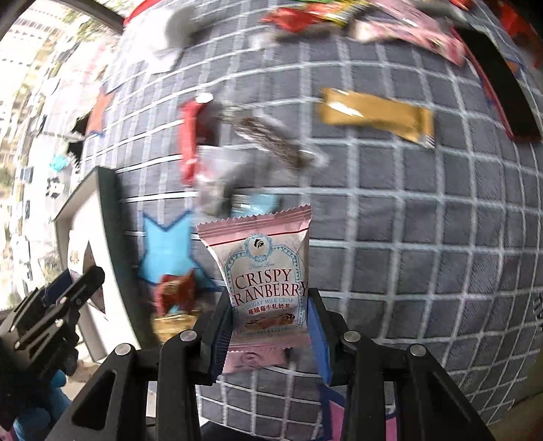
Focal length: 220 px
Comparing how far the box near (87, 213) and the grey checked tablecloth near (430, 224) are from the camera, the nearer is the grey checked tablecloth.
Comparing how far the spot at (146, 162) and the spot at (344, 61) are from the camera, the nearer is the spot at (344, 61).
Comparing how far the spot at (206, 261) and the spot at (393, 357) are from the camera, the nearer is the spot at (393, 357).
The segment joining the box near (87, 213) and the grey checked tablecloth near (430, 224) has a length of 51.9 cm.
